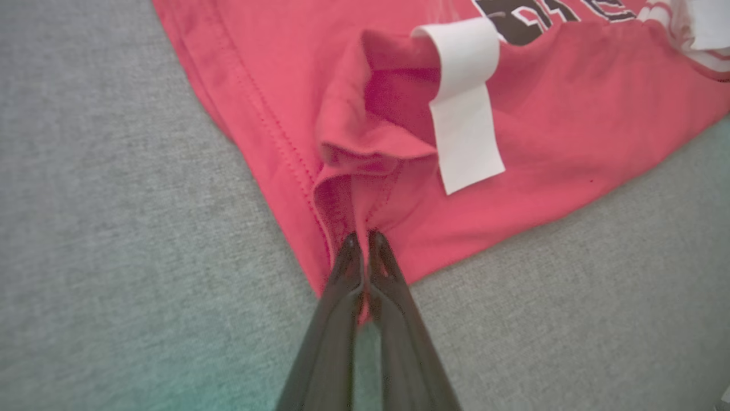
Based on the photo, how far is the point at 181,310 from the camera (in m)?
0.08

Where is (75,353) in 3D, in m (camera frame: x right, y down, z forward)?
(-0.079, 0.037, 0.071)

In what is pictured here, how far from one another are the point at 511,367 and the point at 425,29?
120 millimetres

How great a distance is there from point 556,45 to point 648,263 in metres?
0.12

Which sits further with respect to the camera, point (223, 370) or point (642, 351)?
point (642, 351)

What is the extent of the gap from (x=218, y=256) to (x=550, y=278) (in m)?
0.13

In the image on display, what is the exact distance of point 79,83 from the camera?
0.09 meters

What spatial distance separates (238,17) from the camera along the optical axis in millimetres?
107

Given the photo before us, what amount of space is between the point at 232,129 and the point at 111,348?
0.242ft

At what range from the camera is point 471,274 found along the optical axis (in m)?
0.11

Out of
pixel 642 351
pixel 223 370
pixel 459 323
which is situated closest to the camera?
pixel 223 370

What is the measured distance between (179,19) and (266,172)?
0.07m

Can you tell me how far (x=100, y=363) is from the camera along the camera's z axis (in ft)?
0.24

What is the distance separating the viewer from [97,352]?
0.07 meters

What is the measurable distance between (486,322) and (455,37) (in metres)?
0.10

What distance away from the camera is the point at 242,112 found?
0.10 meters

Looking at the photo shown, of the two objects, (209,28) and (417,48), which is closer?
(417,48)

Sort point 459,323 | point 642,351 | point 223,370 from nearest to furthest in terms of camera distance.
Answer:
1. point 223,370
2. point 459,323
3. point 642,351

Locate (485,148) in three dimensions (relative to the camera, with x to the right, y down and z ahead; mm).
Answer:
(46, -27, 105)

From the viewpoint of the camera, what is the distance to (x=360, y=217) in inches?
3.70

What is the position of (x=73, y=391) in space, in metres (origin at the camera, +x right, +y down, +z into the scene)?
(-0.078, 0.046, 0.069)

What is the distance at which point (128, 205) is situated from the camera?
0.08 m

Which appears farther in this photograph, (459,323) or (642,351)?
(642,351)
